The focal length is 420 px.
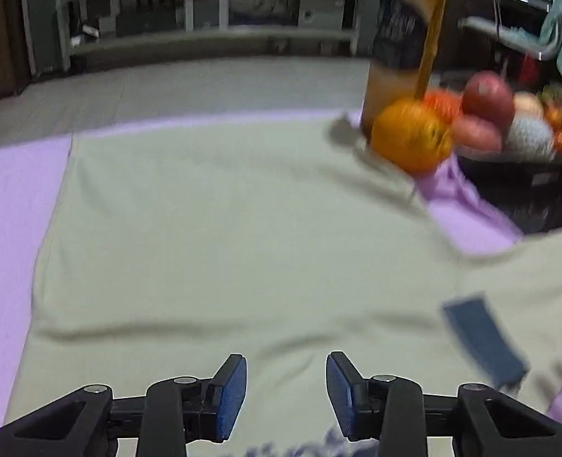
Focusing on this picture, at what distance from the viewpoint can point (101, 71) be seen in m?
2.030

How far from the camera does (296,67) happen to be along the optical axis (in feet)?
6.954

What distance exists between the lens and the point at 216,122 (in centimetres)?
58.4

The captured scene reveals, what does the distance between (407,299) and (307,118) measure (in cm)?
36.9

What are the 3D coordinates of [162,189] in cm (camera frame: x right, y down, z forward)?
(-13.1, -4.5, 44.7)

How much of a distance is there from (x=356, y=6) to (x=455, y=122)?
6.612 feet

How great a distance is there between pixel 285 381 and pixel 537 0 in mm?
2678

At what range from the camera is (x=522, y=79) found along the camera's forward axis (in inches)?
89.28

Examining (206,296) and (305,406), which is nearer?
(305,406)

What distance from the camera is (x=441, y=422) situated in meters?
0.087

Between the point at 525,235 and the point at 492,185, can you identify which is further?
the point at 492,185

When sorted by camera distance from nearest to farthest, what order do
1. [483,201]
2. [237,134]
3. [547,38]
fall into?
[483,201], [237,134], [547,38]

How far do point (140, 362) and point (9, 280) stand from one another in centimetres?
17.6

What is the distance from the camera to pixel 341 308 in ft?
1.066

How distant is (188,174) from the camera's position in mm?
474

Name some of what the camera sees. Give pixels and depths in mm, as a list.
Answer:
- beige T-shirt (226, 234): 391 mm
- fruit bowl (515, 122): 535 mm
- tall juice bottle (404, 34): 467 mm
- dark blue cuff (485, 342): 296 mm

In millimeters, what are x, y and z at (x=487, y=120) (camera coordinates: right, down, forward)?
(296, -161, 531)

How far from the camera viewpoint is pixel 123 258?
35.7cm
